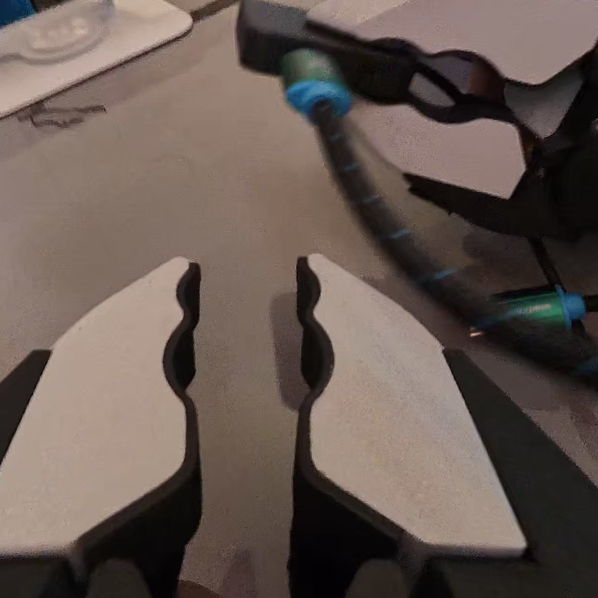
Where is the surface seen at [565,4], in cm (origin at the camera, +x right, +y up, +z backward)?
(7.9, 8.9, -16.2)

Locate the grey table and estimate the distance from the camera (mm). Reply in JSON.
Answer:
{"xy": [42, 251], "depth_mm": 308}

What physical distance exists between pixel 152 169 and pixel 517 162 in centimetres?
24.5

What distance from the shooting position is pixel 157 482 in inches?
2.66

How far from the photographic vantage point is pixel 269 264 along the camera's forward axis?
28.7 cm

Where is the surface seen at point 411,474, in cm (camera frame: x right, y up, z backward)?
(1.5, -2.5, -7.2)

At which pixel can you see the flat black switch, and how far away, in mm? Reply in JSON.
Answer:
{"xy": [261, 27], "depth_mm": 163}

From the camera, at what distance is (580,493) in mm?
72

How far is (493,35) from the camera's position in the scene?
0.552 feet

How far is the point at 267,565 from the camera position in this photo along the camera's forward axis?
0.193m

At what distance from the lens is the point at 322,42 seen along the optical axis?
16.6 centimetres

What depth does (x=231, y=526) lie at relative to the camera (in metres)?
0.202

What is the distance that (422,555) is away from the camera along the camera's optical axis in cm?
6.3

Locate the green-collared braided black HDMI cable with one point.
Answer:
(350, 171)
